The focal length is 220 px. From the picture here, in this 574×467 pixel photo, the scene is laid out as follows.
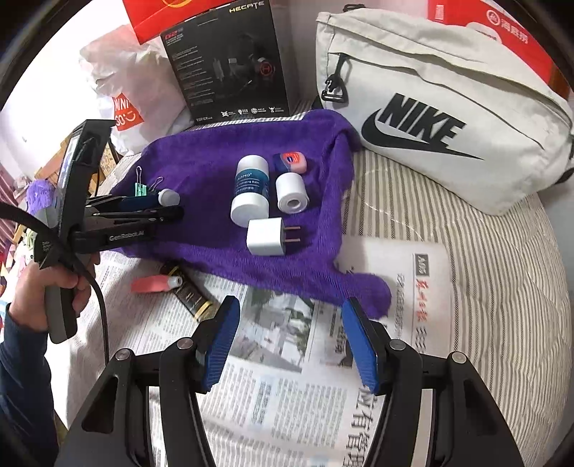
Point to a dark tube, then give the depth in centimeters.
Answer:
(190, 296), 17.9 centimeters

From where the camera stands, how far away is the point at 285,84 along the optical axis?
29.4 centimetres

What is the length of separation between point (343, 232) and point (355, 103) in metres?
0.157

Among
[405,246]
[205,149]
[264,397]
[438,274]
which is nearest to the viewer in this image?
[264,397]

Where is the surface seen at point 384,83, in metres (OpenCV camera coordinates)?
(0.100, -0.173, 0.176)

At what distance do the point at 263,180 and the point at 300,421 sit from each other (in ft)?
0.696

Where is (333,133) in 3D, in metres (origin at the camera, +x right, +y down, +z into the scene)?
(0.049, -0.130, 0.233)

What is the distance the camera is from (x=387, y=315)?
154mm

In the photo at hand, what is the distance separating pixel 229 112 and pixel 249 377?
0.421 metres

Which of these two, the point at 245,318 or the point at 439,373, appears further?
the point at 245,318

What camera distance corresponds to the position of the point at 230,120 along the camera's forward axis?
37.3 cm

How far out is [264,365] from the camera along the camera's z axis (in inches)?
5.89

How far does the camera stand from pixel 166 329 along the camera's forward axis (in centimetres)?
17.4

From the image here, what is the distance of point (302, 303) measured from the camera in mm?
173

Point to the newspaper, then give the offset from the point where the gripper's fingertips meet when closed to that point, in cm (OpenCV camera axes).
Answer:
(287,377), offset (-0.4, 6.2, 1.3)

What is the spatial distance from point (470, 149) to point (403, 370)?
219 mm

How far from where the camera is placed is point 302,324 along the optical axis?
16.4 cm

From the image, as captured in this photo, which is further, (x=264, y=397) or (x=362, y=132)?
(x=362, y=132)

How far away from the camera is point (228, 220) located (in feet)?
0.742
